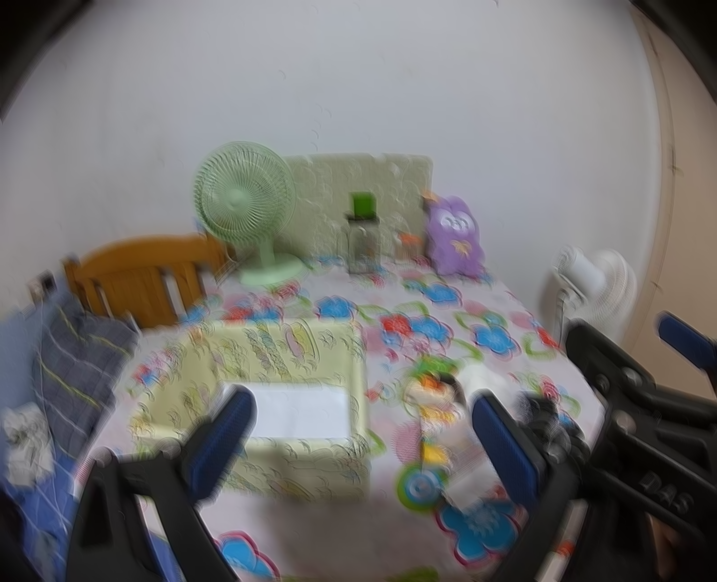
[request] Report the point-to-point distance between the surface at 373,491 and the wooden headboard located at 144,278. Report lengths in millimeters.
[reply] Around 970 millimeters
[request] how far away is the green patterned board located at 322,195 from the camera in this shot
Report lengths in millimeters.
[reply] Around 680 millimeters
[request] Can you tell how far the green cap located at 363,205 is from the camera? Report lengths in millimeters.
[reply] Around 572 millimeters
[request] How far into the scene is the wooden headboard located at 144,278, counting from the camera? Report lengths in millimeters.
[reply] Around 735 millimeters
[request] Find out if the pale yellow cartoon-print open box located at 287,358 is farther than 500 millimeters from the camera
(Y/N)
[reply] N
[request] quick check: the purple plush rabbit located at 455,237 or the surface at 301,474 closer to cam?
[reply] The surface at 301,474
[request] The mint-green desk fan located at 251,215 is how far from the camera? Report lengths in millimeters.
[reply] Around 483 millimeters
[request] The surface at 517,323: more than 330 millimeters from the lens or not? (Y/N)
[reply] Y
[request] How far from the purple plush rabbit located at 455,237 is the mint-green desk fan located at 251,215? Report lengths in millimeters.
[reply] Around 456 millimeters
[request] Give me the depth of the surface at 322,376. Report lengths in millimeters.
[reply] Around 311 millimeters
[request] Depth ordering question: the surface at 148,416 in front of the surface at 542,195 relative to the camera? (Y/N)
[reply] Y
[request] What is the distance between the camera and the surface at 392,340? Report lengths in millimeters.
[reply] Around 422 millimeters
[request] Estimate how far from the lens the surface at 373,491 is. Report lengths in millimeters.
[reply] Around 215 millimeters
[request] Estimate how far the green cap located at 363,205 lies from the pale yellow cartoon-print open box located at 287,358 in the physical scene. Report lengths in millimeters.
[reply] Around 405 millimeters
